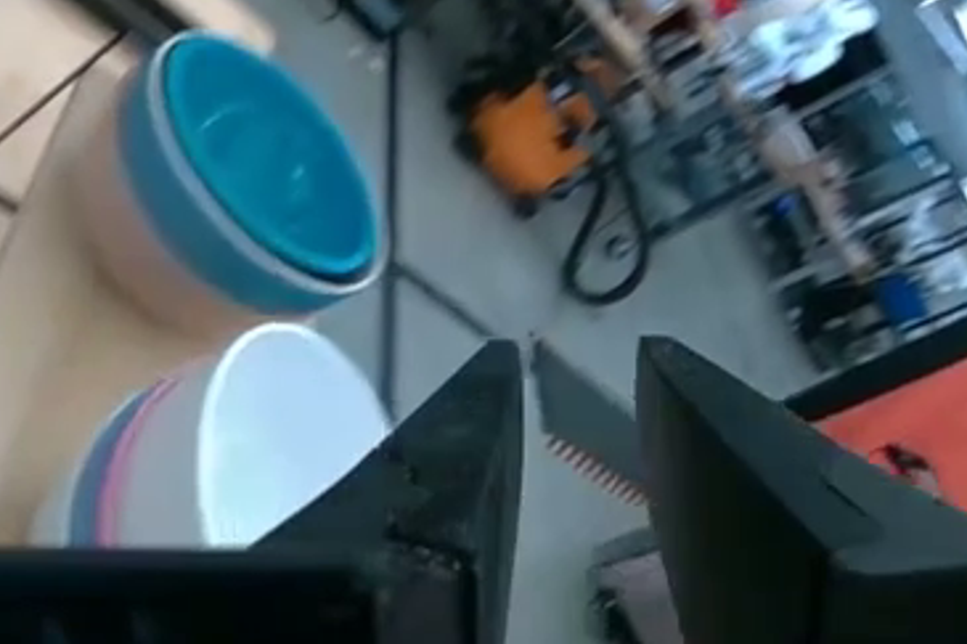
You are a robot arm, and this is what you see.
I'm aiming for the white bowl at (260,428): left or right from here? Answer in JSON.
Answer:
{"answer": "left"}
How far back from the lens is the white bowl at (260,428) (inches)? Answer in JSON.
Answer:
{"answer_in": 12.6}
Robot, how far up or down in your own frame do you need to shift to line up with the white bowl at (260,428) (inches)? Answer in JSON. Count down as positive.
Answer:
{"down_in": 5.0}
